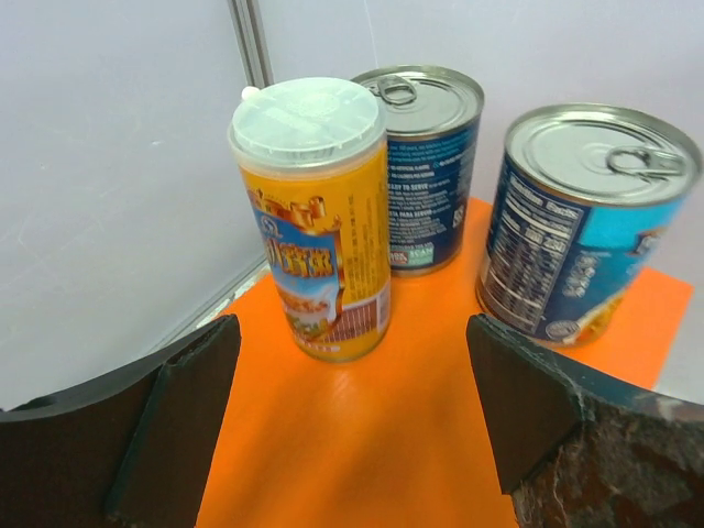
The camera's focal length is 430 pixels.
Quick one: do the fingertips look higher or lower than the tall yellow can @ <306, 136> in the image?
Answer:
lower
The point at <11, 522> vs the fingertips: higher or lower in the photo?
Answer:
lower
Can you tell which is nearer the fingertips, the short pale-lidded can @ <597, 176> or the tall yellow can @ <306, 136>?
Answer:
tall yellow can
